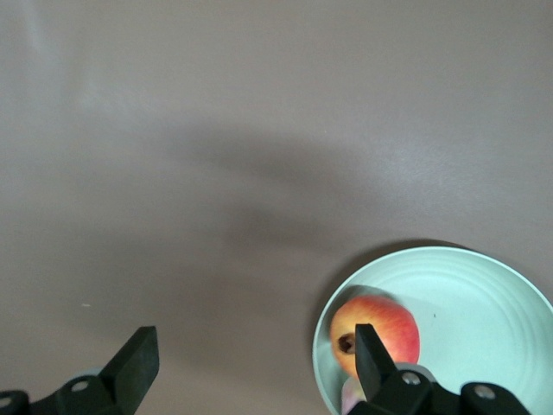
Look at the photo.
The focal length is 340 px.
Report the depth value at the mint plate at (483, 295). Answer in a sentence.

Relative to the camera, the mint plate at (483, 295) sits at a depth of 31.5 cm.

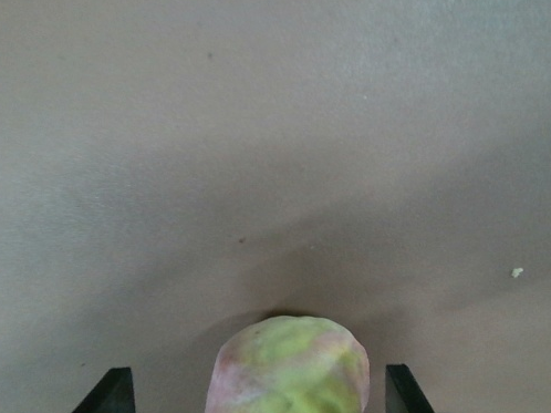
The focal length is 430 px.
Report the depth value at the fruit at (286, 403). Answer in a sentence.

Relative to the camera, the fruit at (286, 403) sits at a depth of 14.9 cm.

